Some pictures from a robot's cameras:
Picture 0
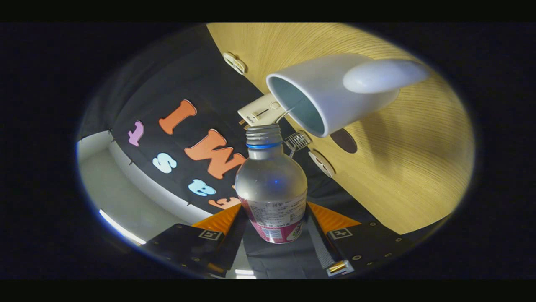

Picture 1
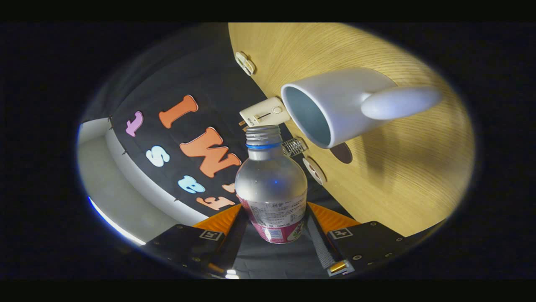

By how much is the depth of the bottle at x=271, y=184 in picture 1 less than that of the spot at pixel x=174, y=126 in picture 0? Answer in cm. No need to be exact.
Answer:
58
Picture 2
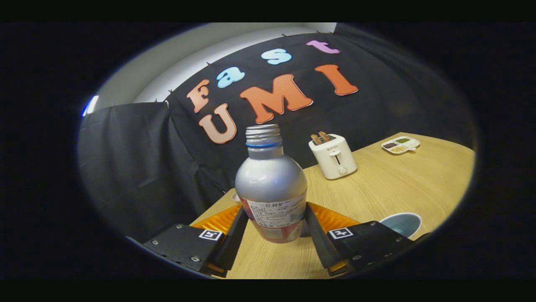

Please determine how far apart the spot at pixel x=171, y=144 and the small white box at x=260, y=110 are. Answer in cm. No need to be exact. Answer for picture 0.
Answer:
70
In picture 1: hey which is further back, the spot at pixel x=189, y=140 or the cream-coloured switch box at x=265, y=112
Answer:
spot at pixel x=189, y=140
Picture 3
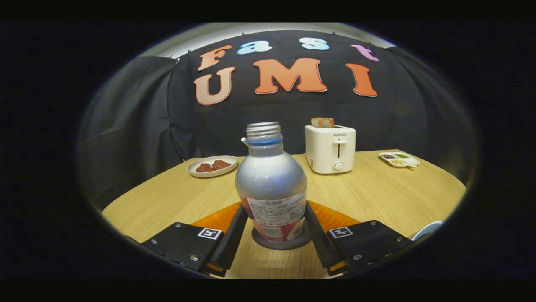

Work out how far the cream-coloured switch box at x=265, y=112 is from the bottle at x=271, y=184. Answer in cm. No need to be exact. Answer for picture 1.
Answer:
42
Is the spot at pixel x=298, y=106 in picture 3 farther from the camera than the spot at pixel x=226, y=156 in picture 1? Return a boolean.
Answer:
False
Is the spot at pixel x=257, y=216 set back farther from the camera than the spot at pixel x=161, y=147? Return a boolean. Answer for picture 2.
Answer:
False
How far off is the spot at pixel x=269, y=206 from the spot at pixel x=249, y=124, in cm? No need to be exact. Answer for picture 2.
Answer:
88
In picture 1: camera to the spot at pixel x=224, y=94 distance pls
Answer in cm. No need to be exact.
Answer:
66
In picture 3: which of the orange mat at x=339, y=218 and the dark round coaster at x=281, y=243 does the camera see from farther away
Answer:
dark round coaster
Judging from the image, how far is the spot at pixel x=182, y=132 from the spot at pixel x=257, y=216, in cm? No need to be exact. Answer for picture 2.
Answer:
135
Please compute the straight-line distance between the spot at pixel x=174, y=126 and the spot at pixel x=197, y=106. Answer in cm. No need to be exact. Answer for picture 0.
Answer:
22
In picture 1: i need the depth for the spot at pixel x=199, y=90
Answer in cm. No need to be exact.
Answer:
61
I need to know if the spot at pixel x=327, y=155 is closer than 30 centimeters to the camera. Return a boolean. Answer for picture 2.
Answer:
False
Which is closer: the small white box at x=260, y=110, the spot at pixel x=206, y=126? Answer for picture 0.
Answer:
small white box at x=260, y=110
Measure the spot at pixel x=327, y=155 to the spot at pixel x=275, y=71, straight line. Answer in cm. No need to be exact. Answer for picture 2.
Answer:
68
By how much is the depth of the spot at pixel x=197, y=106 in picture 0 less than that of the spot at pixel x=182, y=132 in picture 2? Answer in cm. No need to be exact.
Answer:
45
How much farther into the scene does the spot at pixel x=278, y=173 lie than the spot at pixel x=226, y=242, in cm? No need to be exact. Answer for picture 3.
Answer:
3
